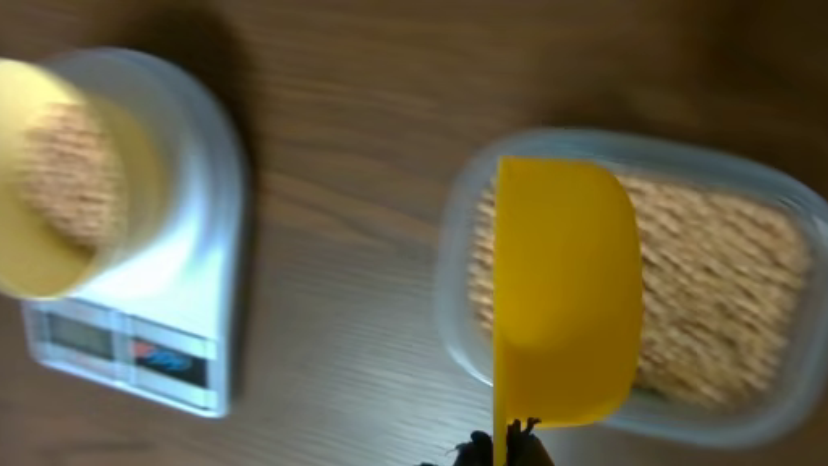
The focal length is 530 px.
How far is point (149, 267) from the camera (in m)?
0.314
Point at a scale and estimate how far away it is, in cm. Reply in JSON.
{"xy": [136, 334], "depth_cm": 34.5}
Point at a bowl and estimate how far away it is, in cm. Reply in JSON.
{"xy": [28, 261], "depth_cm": 29.1}
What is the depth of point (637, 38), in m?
0.264
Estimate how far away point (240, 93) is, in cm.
31.6
